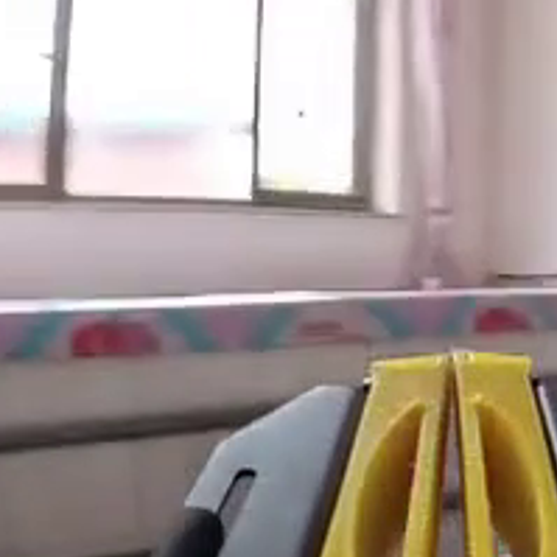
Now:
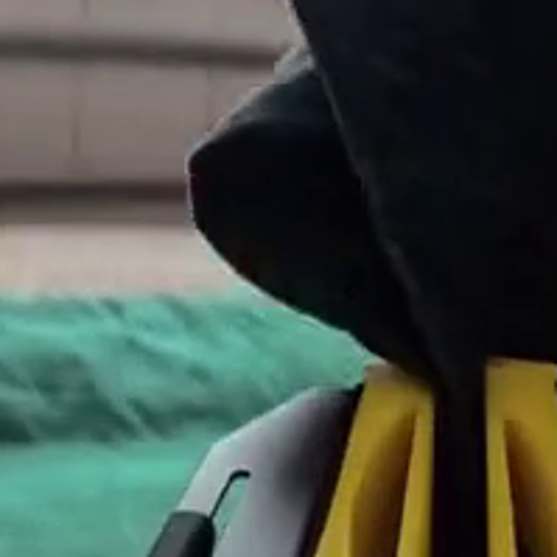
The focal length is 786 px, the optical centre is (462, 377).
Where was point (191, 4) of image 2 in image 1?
[104, 381]
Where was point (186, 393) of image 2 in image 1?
out of view
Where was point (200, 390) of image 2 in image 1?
out of view
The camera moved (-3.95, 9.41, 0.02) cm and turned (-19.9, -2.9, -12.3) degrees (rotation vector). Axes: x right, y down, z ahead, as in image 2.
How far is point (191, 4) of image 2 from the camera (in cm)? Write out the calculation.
Same point in image 1: (104, 381)
Lens distortion: too large to triangulate
Depth by eye: about 137.2 cm
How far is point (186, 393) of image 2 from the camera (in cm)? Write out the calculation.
Same point in image 1: out of view, so can't triangulate
Depth by eye: about 70.9 cm
